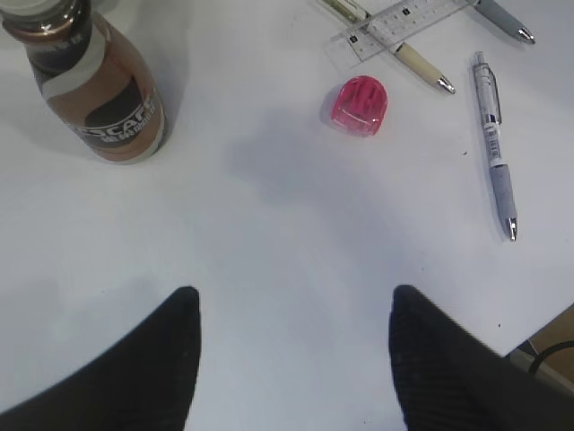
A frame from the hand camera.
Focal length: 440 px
Query: Can you tell whether the pink pencil sharpener at column 360, row 109 is broader than 9cm?
A. No
B. Yes
Result: A.
Query: Quick one: depth of the pink pencil sharpener at column 360, row 109?
A. 62cm
B. 32cm
Result: B.
